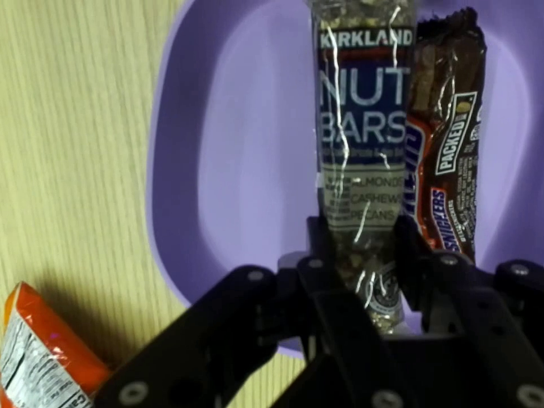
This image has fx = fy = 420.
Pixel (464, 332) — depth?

9.0 centimetres.

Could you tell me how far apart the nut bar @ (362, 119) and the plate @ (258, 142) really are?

8.2 centimetres.

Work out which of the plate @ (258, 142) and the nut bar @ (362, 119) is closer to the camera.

The nut bar.

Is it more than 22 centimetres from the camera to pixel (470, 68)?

No.

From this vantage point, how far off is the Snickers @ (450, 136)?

17.0 centimetres.

